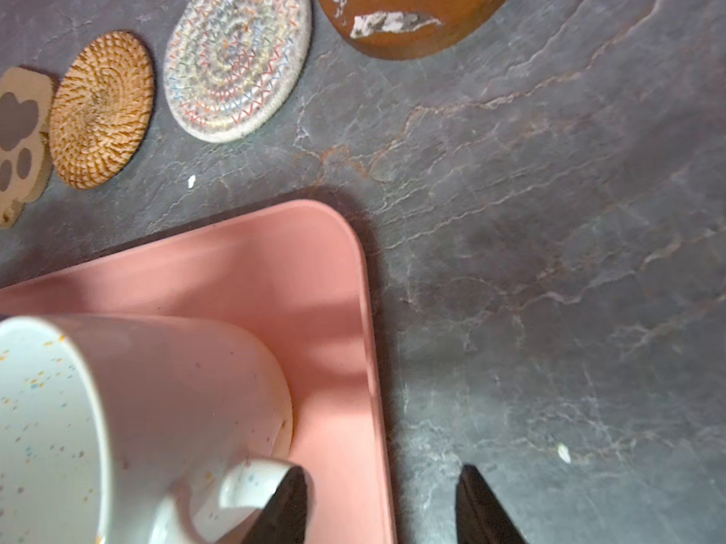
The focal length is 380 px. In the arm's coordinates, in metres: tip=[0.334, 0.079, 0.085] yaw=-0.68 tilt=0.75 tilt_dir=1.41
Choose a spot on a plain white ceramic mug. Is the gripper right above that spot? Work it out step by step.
Plain white ceramic mug: pixel (111, 428)
Spot straight below the gripper: (442, 429)
Error right in the picture ≈ -0.063 m
Error up in the picture ≈ 0.014 m
Picture right, in the arm's axes = (cos(yaw), sin(yaw)) = (cos(-0.68), sin(-0.68)) = (0.778, -0.629)
Picture up, in the arm's axes = (-sin(yaw), cos(yaw)) = (0.629, 0.778)
Move = error right * picture right + error up * picture up = -0.063 * (0.778, -0.629) + 0.014 * (0.629, 0.778) = (-0.040, 0.051) m
Target = tip + move = (0.334, 0.079) + (-0.040, 0.051) = (0.294, 0.130) m
Distance to move = sqrt((-0.040)^2 + 0.051^2) = 0.065 m
Lined up (within 0.02 m)? 0.065 >= 0.02, so no
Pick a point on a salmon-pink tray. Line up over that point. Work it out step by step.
Salmon-pink tray: pixel (270, 270)
Spot straight below the gripper: (442, 429)
Error right in the picture ≈ -0.087 m
Error up in the picture ≈ 0.068 m
Picture right, in the arm's axes = (cos(yaw), sin(yaw)) = (cos(-0.68), sin(-0.68)) = (0.778, -0.629)
Picture up, in the arm's axes = (-sin(yaw), cos(yaw)) = (0.629, 0.778)
Move = error right * picture right + error up * picture up = -0.087 * (0.778, -0.629) + 0.068 * (0.629, 0.778) = (-0.025, 0.108) m
Target = tip + move = (0.334, 0.079) + (-0.025, 0.108) = (0.309, 0.187) m
Distance to move = sqrt((-0.025)^2 + 0.108^2) = 0.111 m
Already lined up (within 0.02 m)? 0.111 >= 0.02, so no
